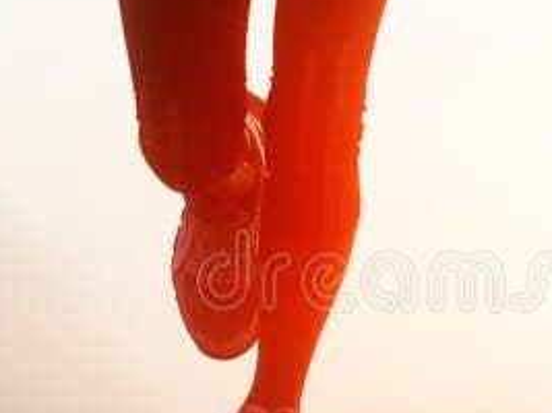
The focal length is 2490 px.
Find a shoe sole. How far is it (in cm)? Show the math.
Location: (255, 321)
Edges: (222, 358), (257, 96)
Size in the image = sqrt((257 - 222)^2 + (358 - 96)^2) = 264 px
Physical size ≈ 27.9 cm
Distance = focal length * physical size / size in the image = 2490 * 27.9 / 264 = 263.1 cm
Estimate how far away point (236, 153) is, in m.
2.490
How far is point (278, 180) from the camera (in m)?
2.520
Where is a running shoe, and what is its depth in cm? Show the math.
Location: (224, 263)
Edges: (207, 356), (253, 96)
Size in the image = sqrt((253 - 207)^2 + (356 - 96)^2) = 264 px
Physical size ≈ 27.2 cm
Distance = focal length * physical size / size in the image = 2490 * 27.2 / 264 = 256.5 cm
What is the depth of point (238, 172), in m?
2.514
